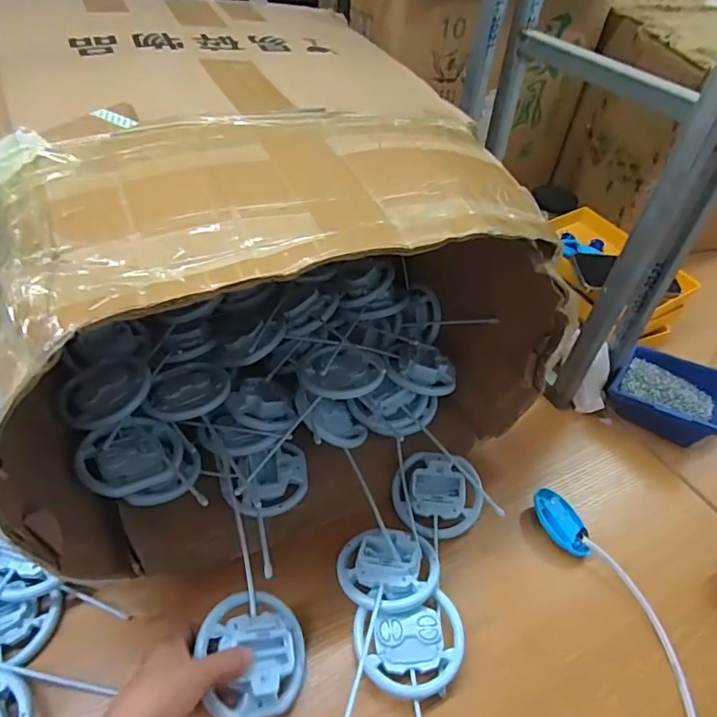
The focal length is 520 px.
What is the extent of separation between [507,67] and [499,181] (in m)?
0.346

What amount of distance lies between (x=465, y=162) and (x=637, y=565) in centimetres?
48.0

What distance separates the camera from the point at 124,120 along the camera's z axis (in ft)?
1.341

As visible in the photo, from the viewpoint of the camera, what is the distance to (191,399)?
621mm

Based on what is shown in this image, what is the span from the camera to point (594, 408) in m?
0.701

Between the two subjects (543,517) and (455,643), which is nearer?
(455,643)

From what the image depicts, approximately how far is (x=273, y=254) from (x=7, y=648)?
47.2 cm

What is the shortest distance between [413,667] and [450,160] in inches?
18.12

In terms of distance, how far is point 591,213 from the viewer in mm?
865

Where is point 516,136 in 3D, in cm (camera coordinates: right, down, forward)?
(27.2, -38.2, 88.4)

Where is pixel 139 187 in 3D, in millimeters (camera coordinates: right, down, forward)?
(-151, -118, 360)

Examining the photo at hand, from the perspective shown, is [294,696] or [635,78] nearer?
[294,696]

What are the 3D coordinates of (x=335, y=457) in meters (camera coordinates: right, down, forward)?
(-0.028, 0.119, 0.624)

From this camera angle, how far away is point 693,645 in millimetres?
519

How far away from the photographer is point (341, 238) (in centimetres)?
33.7

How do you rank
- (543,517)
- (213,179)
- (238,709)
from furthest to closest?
(543,517) > (238,709) > (213,179)

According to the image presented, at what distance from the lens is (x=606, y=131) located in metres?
0.855

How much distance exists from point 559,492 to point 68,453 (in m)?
0.568

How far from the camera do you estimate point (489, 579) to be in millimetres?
567

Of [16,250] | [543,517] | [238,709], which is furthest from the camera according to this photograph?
[543,517]

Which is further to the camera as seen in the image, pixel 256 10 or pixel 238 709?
pixel 256 10

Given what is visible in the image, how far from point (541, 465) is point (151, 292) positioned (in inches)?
21.06

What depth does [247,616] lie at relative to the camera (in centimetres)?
47.6
